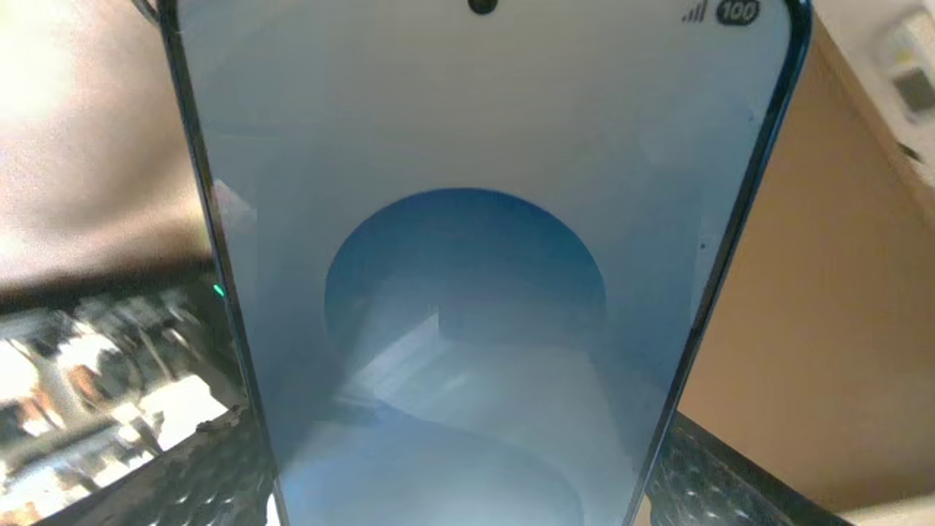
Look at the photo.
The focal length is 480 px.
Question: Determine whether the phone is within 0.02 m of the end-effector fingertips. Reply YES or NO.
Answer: NO

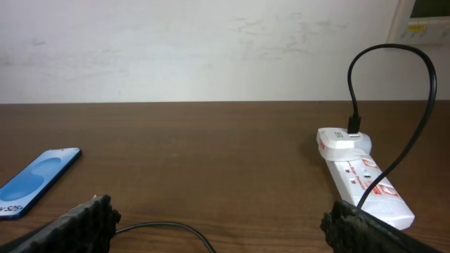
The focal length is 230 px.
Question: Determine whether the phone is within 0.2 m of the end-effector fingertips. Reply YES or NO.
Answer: NO

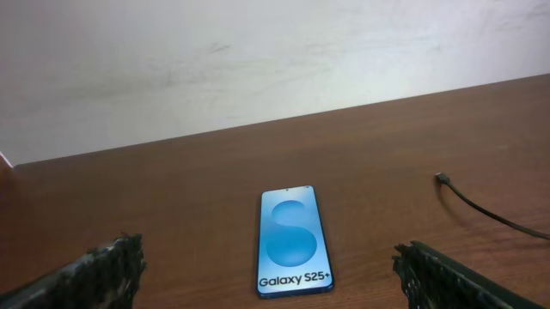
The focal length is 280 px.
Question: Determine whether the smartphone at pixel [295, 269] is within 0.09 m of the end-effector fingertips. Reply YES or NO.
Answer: NO

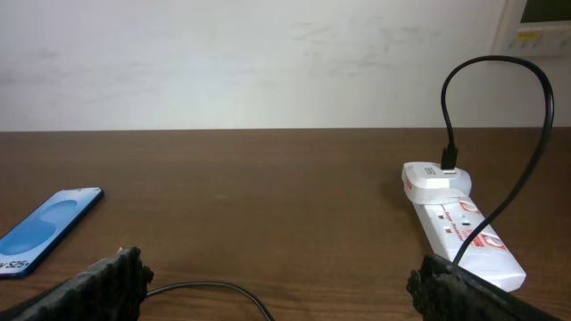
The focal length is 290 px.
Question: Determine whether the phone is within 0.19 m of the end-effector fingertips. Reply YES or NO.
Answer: NO

